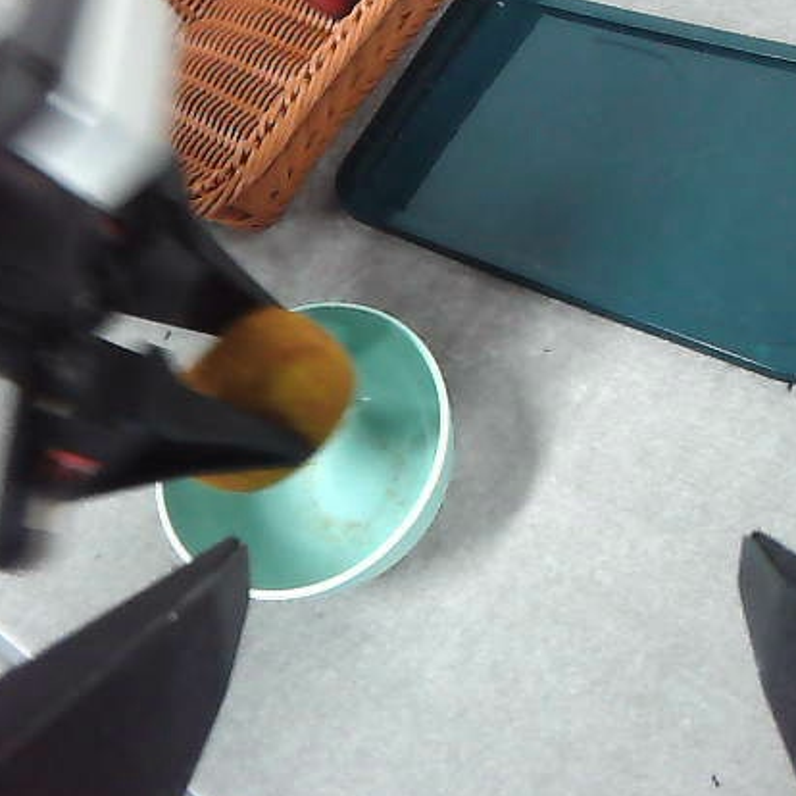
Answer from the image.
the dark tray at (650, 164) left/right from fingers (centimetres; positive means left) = -7.5
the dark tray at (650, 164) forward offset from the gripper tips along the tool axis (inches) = 12.4
